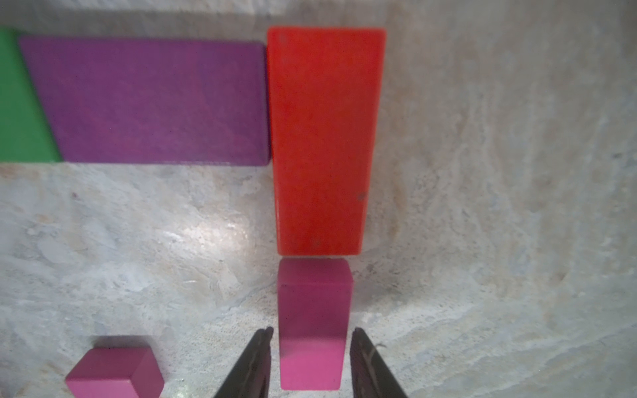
How much distance separates the camera from point (225, 118), in centimetres? No need to be exact. Digits only. Answer: 6
For point (182, 193) and point (104, 110), which is farther from the camera? Answer: point (182, 193)
I'd like the distance from the camera to point (374, 291). Measure in centimetres. No need to be exact. Digits only. Answer: 11
Is the distance from the camera to point (527, 38) smaller than the distance from the camera to point (72, 268)? Answer: yes
is the camera less than 20 cm away from point (569, 137) Answer: yes
how far apart point (569, 137) and point (182, 193)
Measure in centimetres. No need to be exact. Digits only. Answer: 14
